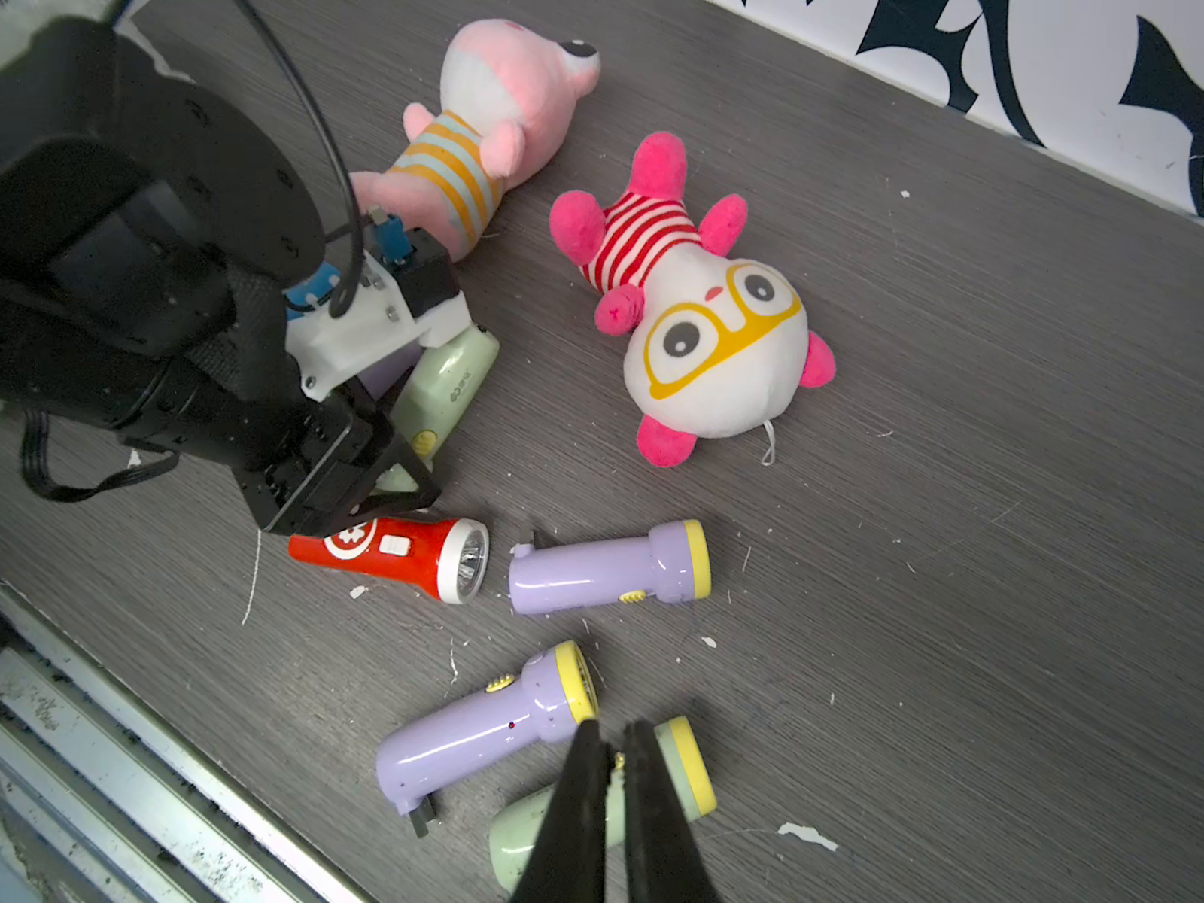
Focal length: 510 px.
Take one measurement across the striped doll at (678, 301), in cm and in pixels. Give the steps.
True size ~ 20.1 cm
Endpoints: (619, 197), (770, 462)
Size in the image = sqrt((770 - 619)**2 + (462 - 197)**2) = 305 px
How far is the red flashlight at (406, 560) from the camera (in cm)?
30.4
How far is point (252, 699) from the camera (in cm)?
31.0
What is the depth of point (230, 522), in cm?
34.1
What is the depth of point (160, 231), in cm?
13.9
